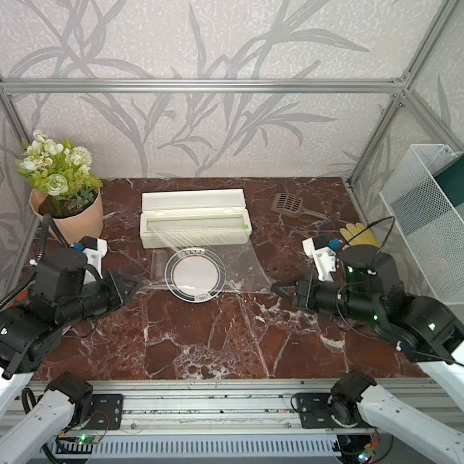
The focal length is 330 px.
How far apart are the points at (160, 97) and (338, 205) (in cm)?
72.6
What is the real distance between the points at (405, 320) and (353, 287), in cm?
7.8
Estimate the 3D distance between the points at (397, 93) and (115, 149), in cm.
92.1
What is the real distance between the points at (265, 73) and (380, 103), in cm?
39.5
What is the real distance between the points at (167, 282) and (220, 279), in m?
0.158
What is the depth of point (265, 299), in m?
0.932
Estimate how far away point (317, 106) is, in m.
1.050
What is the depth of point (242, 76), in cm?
96.9
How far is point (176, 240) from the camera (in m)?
0.892
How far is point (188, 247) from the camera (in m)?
0.987
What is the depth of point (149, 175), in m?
1.269
